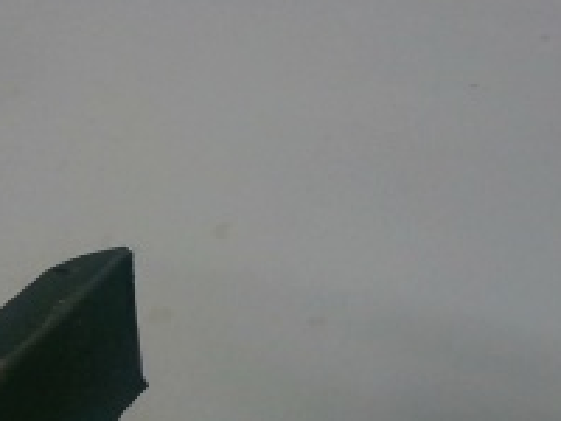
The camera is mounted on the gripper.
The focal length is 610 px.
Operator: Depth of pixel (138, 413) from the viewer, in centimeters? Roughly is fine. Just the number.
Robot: 20
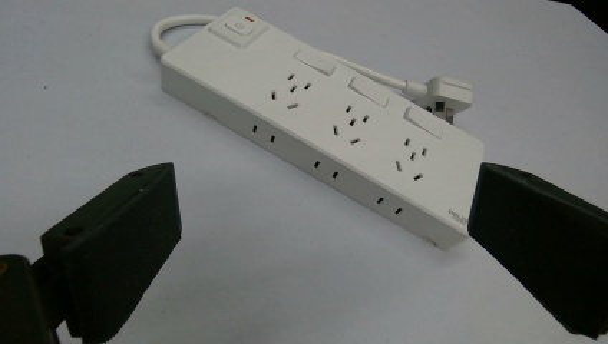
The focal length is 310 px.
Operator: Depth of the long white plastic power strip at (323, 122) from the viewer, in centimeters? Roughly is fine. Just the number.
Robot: 19
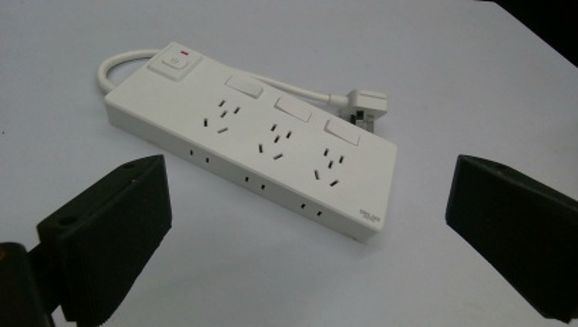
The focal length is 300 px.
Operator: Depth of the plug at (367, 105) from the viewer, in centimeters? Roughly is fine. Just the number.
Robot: 26
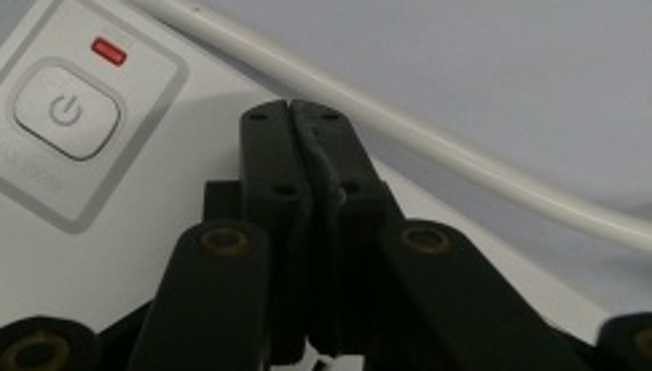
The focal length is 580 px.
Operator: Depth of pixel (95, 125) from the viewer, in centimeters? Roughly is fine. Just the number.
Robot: 10
